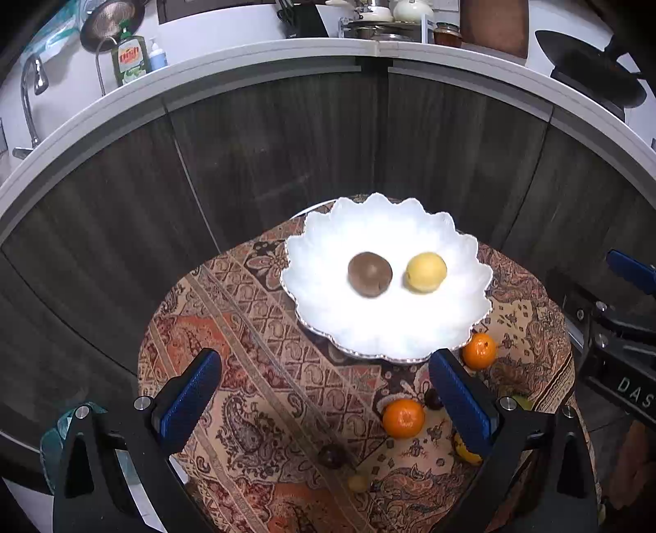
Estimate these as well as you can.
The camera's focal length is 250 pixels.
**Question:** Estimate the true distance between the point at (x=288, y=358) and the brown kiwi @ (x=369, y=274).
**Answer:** 15.0 cm.

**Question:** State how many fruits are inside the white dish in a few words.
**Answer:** Two fruits

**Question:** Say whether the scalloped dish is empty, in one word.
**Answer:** No

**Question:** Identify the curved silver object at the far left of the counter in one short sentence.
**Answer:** It is a faucet.

